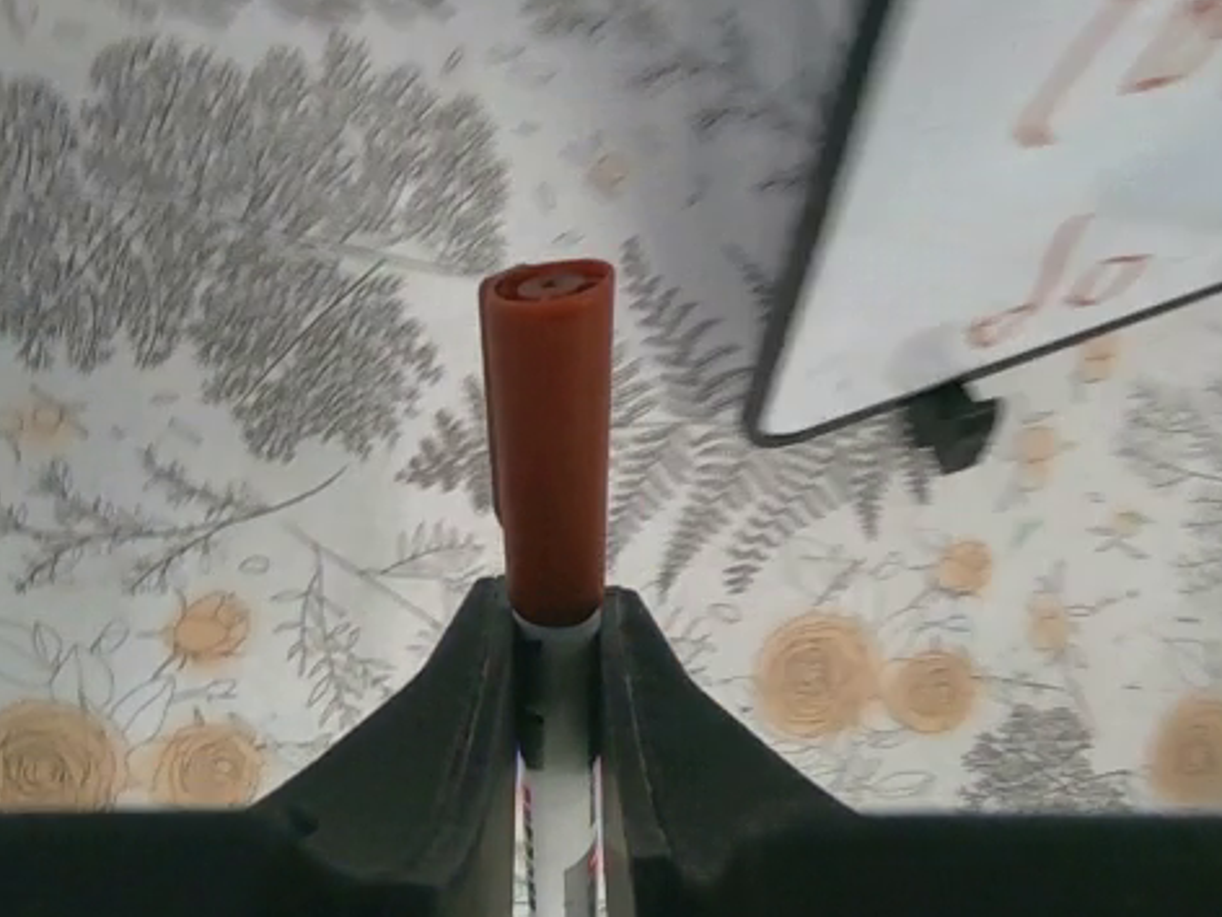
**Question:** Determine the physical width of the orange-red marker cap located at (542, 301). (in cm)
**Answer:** 1.1 cm

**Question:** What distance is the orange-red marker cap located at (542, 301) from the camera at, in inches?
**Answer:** 3.8 in

